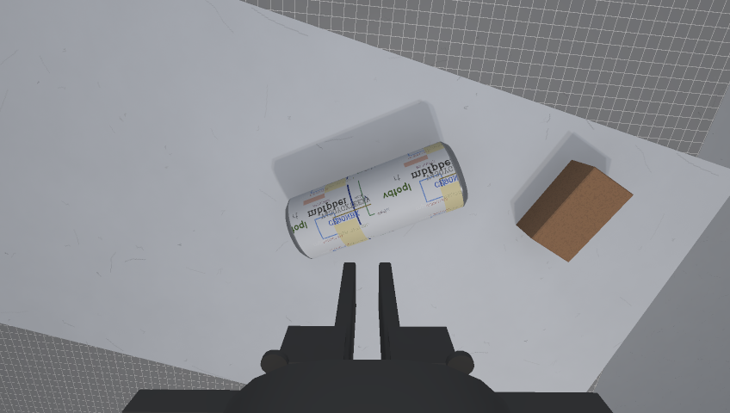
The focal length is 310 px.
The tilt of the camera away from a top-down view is 19°.
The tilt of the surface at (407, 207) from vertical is 80°.
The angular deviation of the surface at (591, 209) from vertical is 90°.
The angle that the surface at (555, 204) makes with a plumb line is 1°.
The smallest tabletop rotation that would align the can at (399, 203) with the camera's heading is 65°.
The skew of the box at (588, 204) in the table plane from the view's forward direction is 29°.
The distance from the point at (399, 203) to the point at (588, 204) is 15.0 cm.
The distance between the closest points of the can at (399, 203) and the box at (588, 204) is 6.5 cm.
